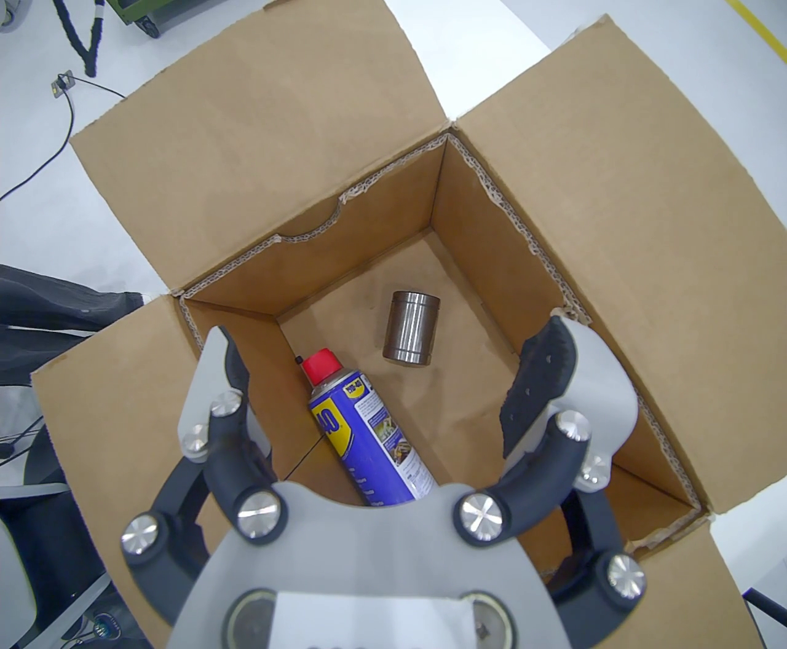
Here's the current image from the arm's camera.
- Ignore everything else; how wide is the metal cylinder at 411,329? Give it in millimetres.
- about 48 mm
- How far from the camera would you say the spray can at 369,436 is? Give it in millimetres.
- about 269 mm
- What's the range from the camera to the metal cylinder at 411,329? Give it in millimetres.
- about 289 mm
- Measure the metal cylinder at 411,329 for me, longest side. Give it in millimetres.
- about 74 mm
